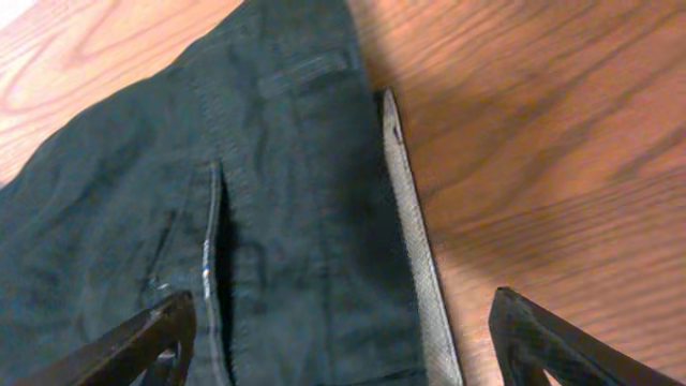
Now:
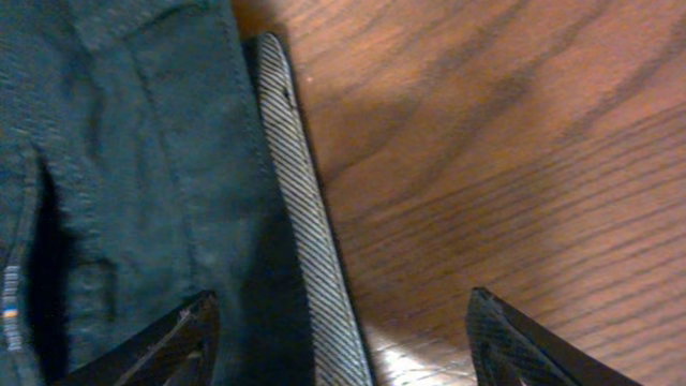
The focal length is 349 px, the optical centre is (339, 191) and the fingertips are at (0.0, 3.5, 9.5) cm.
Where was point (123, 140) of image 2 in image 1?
[280, 160]
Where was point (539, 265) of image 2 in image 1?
[590, 271]
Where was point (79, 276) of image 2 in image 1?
[242, 253]
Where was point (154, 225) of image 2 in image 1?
[296, 222]
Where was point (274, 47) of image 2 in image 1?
[389, 98]
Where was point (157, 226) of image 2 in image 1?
[298, 223]
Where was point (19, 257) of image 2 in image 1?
[210, 235]
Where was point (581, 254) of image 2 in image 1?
[624, 265]
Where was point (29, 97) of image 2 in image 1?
[221, 127]
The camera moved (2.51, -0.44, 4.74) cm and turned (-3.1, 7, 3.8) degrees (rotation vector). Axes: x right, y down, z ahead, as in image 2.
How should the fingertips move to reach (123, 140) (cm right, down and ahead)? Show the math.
Match in image 1: (280, 160)
Lens distortion: small
With the camera's turn undone = (280, 160) rotated by (3.1, -7, -3.8) degrees = (232, 145)
Shift in x = 232 - 123 = 109 px
Pixels from centre = 232 - 339 = -107 px
Depth = (focal length × move right - pixels from centre × move ahead) / shift = (349 × 2.51 - (-107) × 4.74) / 109 = (875.99 - (-507.18)) / 109 = 1383.17 / 109 = 12.7 cm
Right of the camera = (x - centre x) × depth / focal length = (123 - 339) × 12.7 / 349 = -7.9 cm
Down from the camera = (y - centre y) × depth / focal length = (140 - 191) × 12.7 / 349 = -1.9 cm
From the fingertips = (right, down, depth) - fingertips = (-7.9, -1.9, 12.7) - (0.0, 3.5, 9.5) = (-7.9, -5.4, 3.2) cm
Is that point where the fingertips would close? no
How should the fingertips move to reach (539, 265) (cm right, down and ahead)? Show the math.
Match in image 1: (590, 271)
Lens distortion: small
With the camera's turn undone = (590, 271) rotated by (3.1, -7, -3.8) degrees = (532, 232)
Shift in y = 232 - 265 = -33 px
Pixels from centre = 232 - 191 = 41 px
Depth = (focal length × move down - pixels from centre × move ahead) / shift = (349 × (-0.44) - 41 × 4.74) / (-33) = (-153.56 - 194.34) / (-33) = -347.9 / (-33) = 10.5 cm
Right of the camera = (x - centre x) × depth / focal length = (539 - 339) × 10.5 / 349 = 6.0 cm
Down from the camera = (y - centre y) × depth / focal length = (265 - 191) × 10.5 / 349 = 2.2 cm
From the fingertips = (right, down, depth) - fingertips = (6.0, 2.2, 10.5) - (0.0, 3.5, 9.5) = (6.0, -1.3, 1.0) cm
Is that point where the fingertips would close? no
